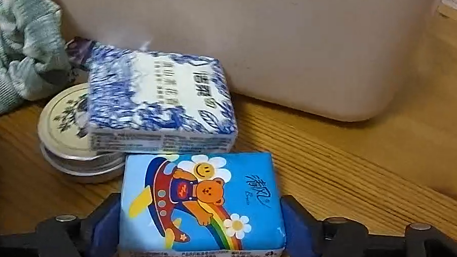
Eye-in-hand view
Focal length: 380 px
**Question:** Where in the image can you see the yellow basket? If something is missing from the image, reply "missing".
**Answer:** missing

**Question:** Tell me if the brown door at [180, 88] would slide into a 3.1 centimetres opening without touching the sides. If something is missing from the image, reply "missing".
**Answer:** missing

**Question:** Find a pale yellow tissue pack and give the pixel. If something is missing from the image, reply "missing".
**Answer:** missing

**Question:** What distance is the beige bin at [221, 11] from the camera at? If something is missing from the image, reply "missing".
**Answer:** About 17 centimetres.

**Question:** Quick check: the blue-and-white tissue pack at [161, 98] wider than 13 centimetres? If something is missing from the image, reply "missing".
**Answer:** no

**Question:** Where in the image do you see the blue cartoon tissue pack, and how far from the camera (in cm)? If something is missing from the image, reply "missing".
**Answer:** [201, 210], 14 centimetres

